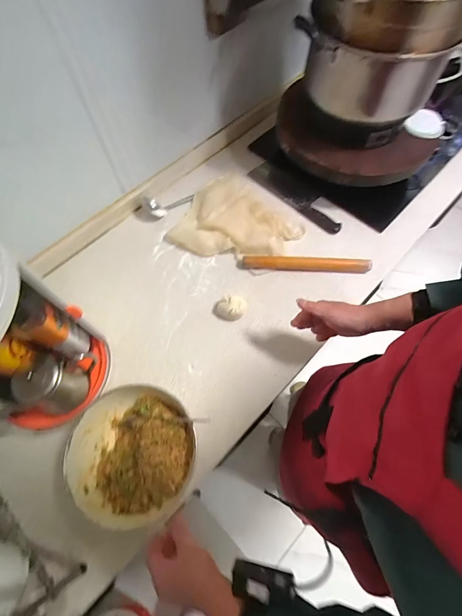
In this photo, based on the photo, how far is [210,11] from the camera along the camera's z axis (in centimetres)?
55.5

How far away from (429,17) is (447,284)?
35.2cm

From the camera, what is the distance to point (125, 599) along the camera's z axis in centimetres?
49.6

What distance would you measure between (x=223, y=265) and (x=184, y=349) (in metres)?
0.211

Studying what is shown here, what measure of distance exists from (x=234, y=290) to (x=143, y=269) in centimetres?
25.1

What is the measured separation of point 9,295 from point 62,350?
0.240m

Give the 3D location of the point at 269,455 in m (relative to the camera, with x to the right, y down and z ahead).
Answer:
(0.152, 0.583, 1.189)

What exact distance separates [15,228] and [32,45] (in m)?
0.370

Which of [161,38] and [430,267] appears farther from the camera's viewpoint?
[430,267]

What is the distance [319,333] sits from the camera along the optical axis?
53.1 cm

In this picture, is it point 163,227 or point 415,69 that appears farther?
point 163,227

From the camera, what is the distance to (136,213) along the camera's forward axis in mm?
721

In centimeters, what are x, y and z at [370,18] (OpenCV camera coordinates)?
(19.2, -39.8, 41.4)

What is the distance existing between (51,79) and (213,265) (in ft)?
1.353

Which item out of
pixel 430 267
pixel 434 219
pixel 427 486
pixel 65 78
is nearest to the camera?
pixel 427 486

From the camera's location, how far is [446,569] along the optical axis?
0.167m

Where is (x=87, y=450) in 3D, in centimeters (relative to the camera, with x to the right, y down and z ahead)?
(-24.2, 24.0, 51.0)

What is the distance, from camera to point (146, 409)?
0.520 metres

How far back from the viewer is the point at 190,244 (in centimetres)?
69.8

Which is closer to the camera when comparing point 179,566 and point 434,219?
point 179,566

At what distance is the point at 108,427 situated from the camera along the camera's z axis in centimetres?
54.2

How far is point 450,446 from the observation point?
204 millimetres

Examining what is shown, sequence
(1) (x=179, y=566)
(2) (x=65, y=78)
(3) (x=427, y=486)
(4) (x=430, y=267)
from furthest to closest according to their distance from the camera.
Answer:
1. (4) (x=430, y=267)
2. (2) (x=65, y=78)
3. (1) (x=179, y=566)
4. (3) (x=427, y=486)
